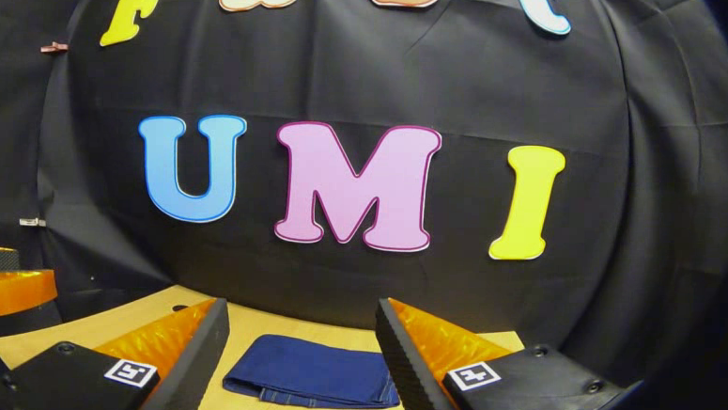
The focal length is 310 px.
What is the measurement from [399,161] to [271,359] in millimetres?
550

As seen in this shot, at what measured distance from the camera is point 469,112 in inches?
23.18

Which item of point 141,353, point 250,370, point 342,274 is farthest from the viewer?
point 342,274

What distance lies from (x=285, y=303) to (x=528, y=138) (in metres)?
0.744

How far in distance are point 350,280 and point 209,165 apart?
46.9 centimetres

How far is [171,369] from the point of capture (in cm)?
6.9

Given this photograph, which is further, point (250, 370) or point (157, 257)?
point (157, 257)

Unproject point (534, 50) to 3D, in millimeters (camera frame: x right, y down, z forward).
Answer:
(434, -384, 550)

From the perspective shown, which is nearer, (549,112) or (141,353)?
(141,353)

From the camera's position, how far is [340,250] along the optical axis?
68.8 cm

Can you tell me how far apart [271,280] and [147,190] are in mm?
460

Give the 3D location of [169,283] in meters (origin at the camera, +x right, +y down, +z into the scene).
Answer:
(-0.606, 0.315, 0.802)

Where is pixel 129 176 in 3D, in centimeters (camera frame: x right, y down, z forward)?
(-68.6, -7.6, 68.9)

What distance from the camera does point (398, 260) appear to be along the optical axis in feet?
2.235

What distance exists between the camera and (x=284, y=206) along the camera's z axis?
26.45 inches

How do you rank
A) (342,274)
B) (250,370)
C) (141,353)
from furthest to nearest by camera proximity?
(342,274), (250,370), (141,353)

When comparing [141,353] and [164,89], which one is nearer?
[141,353]

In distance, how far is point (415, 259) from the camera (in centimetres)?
68.1

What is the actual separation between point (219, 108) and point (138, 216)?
46.4 centimetres

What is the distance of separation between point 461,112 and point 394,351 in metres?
0.589

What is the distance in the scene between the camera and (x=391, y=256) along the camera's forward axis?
680 mm

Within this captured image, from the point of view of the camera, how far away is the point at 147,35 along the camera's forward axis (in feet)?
1.951

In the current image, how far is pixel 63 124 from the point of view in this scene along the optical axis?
0.617m
